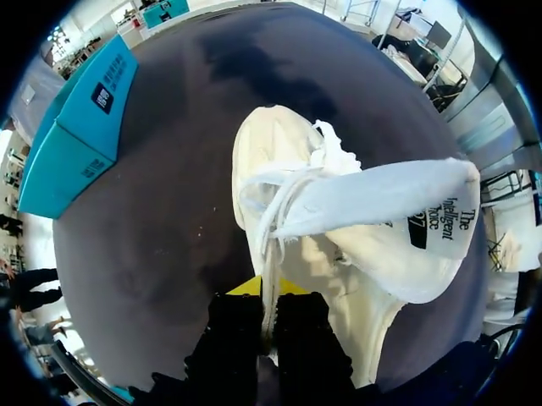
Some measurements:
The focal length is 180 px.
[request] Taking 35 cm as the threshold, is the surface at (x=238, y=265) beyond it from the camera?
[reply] no
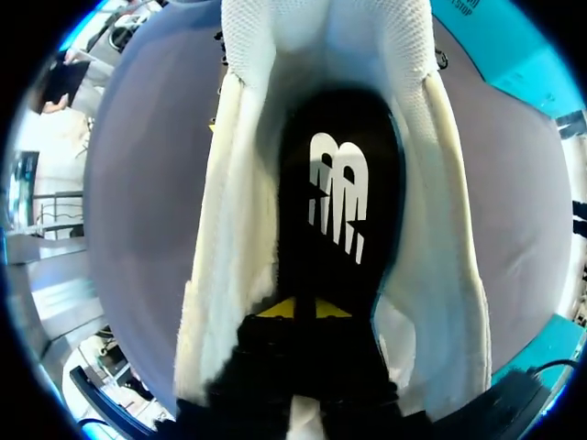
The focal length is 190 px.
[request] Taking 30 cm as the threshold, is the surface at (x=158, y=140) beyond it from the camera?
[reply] no
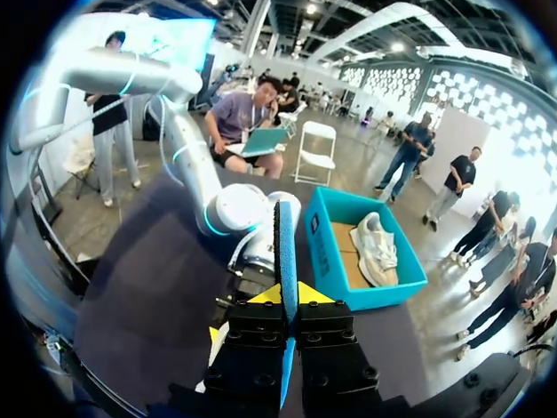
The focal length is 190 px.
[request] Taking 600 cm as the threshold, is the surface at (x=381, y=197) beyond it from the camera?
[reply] no
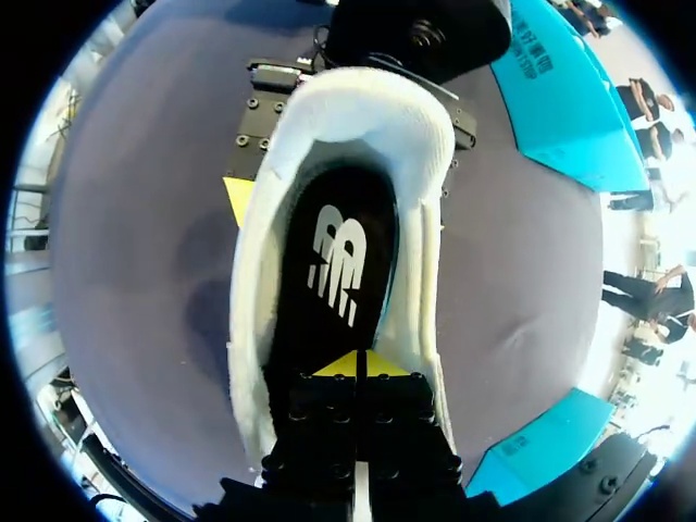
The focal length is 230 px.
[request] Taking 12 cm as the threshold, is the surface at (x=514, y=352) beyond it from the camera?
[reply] yes
